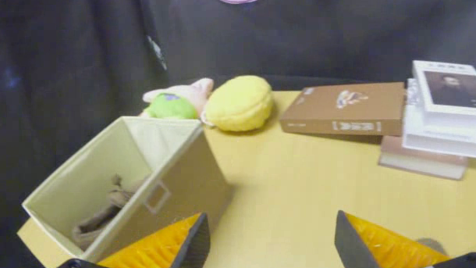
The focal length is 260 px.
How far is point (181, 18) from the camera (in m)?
0.926
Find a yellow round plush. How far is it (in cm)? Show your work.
Location: (239, 105)
Endpoints: (207, 103), (273, 103)
Size in the image = 273 - 207 = 66 px
Actual size: about 16.2 cm
Depth = focal length * actual size / size in the image = 260 * 16.2 / 66 = 63.8 cm
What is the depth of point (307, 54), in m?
0.870
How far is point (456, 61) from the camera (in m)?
0.666
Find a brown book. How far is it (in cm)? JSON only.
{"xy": [353, 108], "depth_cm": 52.8}
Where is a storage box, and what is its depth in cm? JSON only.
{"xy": [152, 148], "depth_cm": 45.6}
